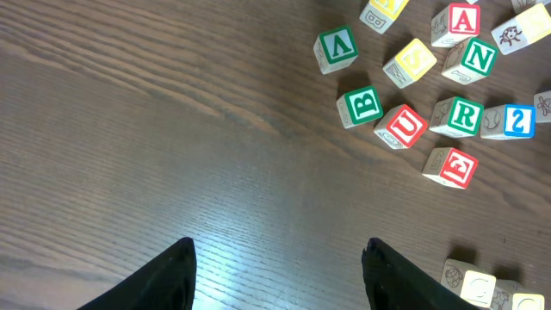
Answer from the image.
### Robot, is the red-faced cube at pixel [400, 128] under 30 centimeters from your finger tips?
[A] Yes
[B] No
A

